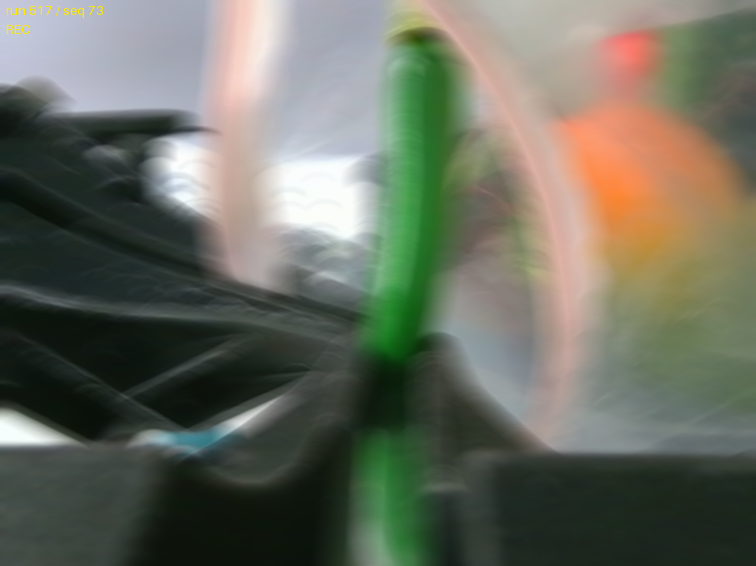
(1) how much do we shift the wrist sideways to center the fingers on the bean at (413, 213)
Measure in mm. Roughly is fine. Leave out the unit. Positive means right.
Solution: 4
